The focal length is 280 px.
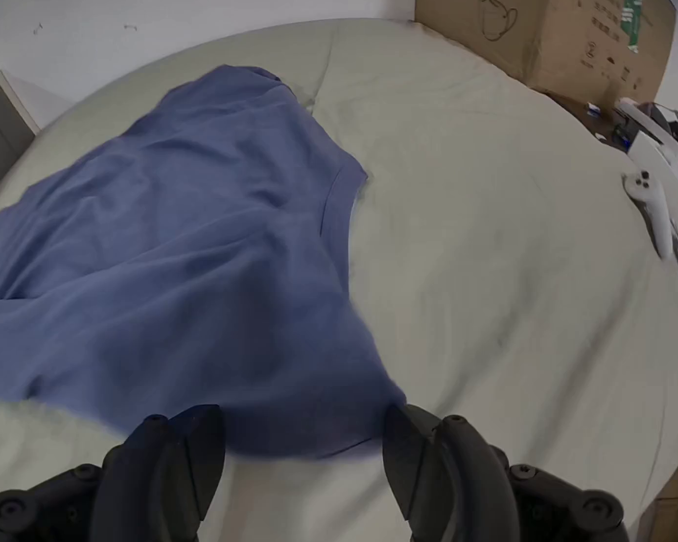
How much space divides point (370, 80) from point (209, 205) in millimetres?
270

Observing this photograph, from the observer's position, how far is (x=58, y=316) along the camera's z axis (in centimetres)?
17.8

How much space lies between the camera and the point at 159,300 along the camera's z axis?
18.8 cm

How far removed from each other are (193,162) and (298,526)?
0.343 metres

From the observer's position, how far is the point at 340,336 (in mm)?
176

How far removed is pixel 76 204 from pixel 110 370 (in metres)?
0.274

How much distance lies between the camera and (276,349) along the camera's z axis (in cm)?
17.7

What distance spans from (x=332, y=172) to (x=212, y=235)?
0.121 m

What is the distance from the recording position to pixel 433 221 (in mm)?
191

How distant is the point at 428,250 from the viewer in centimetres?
17.8

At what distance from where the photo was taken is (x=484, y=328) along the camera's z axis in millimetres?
150

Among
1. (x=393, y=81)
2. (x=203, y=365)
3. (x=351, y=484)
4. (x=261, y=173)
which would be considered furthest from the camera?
(x=393, y=81)

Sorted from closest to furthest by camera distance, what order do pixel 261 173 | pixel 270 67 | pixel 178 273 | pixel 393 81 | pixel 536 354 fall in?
pixel 536 354
pixel 178 273
pixel 261 173
pixel 393 81
pixel 270 67

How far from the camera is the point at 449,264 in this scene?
6.81 inches

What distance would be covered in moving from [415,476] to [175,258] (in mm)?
224

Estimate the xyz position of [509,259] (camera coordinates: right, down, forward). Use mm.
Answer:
(120, -10, 175)

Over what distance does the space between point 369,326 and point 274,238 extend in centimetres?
10.9

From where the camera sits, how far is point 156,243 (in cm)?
21.9

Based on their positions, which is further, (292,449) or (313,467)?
(292,449)

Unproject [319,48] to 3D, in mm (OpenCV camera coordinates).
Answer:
(-21, -430, 428)

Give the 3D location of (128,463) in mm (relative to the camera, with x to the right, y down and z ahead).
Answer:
(-63, 59, 54)

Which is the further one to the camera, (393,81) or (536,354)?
(393,81)
